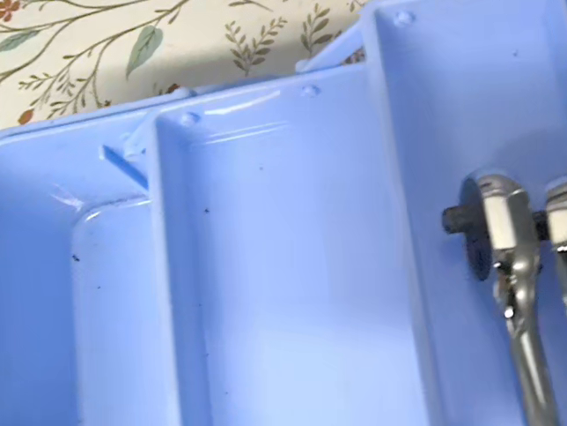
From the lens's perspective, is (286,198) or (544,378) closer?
(544,378)

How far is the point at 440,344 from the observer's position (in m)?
0.164

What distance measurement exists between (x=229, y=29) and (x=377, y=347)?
8.39 inches

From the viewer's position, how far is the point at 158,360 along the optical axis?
308 mm

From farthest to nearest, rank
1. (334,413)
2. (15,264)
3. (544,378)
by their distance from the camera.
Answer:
1. (15,264)
2. (334,413)
3. (544,378)

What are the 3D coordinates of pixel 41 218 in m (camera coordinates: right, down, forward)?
(-0.112, 0.005, 0.318)

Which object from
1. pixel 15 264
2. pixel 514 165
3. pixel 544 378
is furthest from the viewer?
pixel 15 264

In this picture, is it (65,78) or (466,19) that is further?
(65,78)

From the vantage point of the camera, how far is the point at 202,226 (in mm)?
241

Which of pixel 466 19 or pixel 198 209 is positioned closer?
pixel 466 19

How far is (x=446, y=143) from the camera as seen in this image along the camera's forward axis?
0.618 feet

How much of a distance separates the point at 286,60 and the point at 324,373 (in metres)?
0.186

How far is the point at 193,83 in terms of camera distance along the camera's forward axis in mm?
353

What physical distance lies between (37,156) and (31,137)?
13mm

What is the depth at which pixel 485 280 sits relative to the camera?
0.164 meters

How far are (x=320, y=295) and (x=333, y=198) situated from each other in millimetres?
36

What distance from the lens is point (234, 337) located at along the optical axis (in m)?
0.224

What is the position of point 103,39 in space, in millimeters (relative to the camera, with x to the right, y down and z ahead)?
(-97, -90, 377)

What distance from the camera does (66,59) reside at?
37.9cm

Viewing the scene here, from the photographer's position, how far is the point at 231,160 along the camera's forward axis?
0.807 ft

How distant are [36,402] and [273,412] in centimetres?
12.8

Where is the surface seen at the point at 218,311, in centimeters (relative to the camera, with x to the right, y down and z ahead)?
(-2.2, 3.5, 22.9)

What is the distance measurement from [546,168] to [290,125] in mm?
103
